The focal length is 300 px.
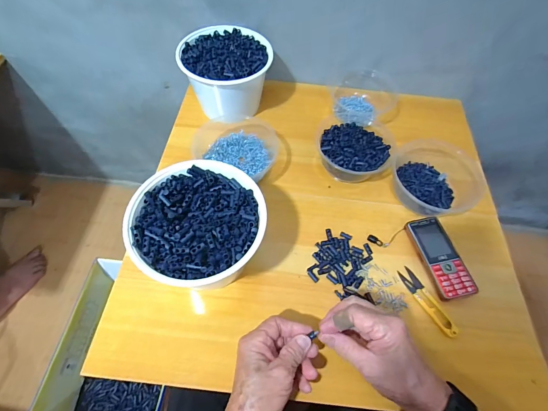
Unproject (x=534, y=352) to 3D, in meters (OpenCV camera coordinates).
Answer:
(0.354, 0.199, 0.414)

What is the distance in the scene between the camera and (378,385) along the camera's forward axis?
318 mm

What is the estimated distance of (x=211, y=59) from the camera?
1.750 feet

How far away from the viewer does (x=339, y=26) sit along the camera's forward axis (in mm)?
581

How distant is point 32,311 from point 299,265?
88.9 centimetres

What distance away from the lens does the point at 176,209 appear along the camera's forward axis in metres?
0.397

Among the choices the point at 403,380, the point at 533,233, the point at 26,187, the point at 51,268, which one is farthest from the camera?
the point at 26,187

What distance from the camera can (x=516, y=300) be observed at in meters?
0.457

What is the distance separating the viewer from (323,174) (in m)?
0.556

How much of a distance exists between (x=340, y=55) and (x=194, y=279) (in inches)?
21.04

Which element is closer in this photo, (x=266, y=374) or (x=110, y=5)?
(x=266, y=374)

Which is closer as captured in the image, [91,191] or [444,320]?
[444,320]

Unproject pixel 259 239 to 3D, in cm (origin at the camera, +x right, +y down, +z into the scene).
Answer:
(-1.7, 4.1, 36.3)

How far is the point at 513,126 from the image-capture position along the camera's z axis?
3.097 feet

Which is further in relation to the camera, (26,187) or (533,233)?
(26,187)

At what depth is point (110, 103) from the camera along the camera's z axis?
800mm

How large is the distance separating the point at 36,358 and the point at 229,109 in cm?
83.8

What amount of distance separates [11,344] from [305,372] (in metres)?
0.943

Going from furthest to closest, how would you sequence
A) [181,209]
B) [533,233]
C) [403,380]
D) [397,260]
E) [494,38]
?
[533,233] → [494,38] → [397,260] → [181,209] → [403,380]

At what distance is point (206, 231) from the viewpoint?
37.1cm

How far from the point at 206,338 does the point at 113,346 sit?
11.9 centimetres

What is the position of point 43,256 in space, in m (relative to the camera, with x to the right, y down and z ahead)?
(-0.728, 0.162, 0.962)

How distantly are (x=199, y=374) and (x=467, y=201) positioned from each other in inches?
19.61
